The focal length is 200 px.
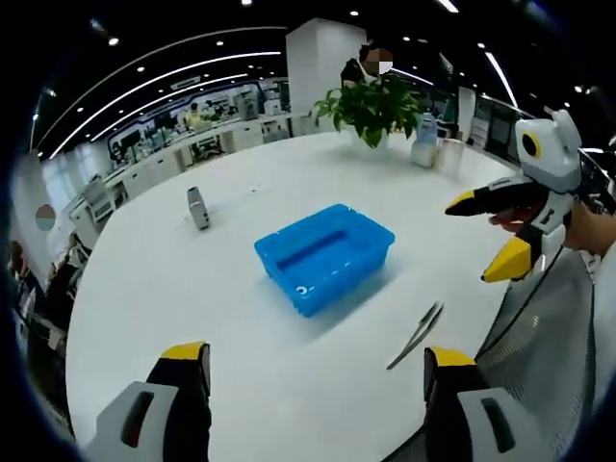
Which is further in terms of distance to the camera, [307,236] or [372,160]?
[372,160]

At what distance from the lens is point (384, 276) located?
0.956 ft

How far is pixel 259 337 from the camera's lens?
0.230 metres

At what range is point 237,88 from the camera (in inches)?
148.58

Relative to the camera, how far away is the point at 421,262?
30.7 cm

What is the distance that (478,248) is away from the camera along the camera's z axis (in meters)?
0.319

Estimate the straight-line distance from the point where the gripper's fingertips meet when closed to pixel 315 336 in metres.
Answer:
0.125

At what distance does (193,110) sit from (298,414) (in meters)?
5.553

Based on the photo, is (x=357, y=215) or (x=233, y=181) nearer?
(x=357, y=215)

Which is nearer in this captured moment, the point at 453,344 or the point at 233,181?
the point at 453,344

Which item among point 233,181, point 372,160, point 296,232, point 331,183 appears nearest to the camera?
point 296,232

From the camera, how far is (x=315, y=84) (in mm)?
2267

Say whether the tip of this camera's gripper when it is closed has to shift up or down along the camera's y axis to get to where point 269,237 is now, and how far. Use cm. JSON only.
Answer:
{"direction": "up", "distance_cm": 7.4}

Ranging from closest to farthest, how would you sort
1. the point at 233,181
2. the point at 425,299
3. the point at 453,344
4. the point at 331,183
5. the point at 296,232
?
1. the point at 453,344
2. the point at 425,299
3. the point at 296,232
4. the point at 331,183
5. the point at 233,181

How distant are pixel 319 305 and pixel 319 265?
3.10 inches

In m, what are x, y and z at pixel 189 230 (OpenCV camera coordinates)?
(-0.310, -0.043, 0.415)

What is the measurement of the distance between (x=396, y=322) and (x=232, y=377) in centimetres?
21.3

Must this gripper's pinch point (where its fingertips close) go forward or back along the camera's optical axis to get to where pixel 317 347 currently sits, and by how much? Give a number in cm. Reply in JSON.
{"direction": "forward", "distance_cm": 10.3}

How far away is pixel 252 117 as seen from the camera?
2.542 meters

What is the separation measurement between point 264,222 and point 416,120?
2.013 feet

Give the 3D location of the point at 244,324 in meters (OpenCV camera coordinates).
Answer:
(-0.097, 0.101, 0.243)

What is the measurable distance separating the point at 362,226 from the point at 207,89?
5.835m

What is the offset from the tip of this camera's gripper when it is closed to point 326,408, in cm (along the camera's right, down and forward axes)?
(0.5, 10.8, 4.8)

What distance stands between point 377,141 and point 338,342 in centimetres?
60.1

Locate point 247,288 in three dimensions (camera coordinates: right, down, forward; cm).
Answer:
(-10.6, 6.0, 28.9)

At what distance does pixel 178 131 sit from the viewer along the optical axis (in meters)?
3.352

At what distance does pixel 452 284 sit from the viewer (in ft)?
0.875
